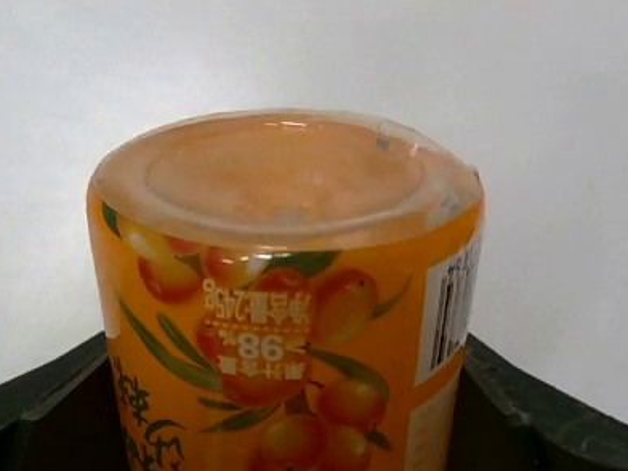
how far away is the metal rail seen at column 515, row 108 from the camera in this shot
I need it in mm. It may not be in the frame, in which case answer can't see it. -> can't see it
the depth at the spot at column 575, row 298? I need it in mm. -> 305
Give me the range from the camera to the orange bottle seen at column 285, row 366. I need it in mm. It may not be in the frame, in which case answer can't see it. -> 82
